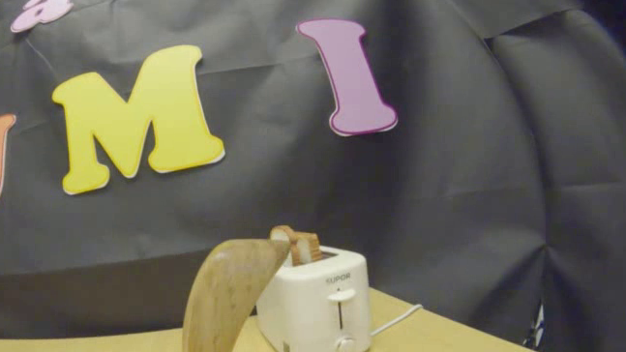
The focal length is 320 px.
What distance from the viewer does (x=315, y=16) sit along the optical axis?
2.298ft

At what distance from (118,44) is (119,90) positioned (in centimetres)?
16.6

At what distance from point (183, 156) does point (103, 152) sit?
0.177 meters

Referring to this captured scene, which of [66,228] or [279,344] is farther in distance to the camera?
[66,228]

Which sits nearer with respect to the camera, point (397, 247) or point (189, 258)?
point (189, 258)

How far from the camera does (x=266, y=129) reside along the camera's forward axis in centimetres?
61.8

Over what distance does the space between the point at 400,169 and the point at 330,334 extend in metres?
0.423

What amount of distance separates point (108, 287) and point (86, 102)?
18.71 inches

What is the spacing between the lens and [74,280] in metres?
0.483

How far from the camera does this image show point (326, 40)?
0.683 metres

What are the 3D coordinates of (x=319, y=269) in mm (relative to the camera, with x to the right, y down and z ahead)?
(12, 130, 390)

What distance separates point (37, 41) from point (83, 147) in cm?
48.8

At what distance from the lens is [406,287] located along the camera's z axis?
65.8 centimetres

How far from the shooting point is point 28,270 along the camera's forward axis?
1.501 ft

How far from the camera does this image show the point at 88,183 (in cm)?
53.3

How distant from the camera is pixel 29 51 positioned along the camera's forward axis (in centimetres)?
58.2

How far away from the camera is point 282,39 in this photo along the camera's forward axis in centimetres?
67.1

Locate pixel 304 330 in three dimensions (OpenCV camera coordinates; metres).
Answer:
(0.000, 0.213, 0.357)

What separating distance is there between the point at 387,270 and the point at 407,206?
0.158 meters

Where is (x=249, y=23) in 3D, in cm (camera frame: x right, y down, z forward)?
(-10.8, -41.3, 67.1)

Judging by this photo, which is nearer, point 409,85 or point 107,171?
point 107,171

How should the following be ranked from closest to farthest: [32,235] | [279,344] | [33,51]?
[279,344] < [32,235] < [33,51]

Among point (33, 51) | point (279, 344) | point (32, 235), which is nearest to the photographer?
point (279, 344)
